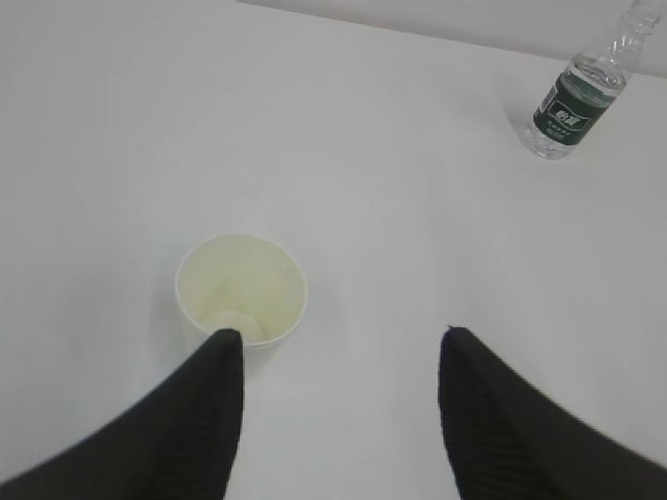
The camera is separated from the cup at column 241, row 290 by 34.1 centimetres.
The camera's distance to point column 646, row 335 is greater than its distance to point column 31, row 199 by 8.1 centimetres.
The image puts point column 642, row 78 at a depth of 78.1 centimetres.
The depth at point column 399, row 29 is 69.1 centimetres.
From where the picture was taken, point column 92, row 139 is about 42.7 centimetres away.
Of point column 253, row 242 and point column 381, row 367, the one with the larger depth is point column 381, row 367.
